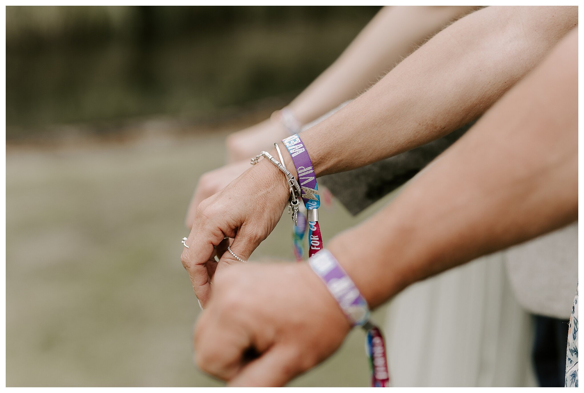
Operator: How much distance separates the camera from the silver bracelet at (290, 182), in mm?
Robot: I'd estimate 496 mm.
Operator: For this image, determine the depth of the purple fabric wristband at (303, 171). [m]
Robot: That's 0.50 m.
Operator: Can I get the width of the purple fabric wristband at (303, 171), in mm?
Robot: It's about 13 mm across.
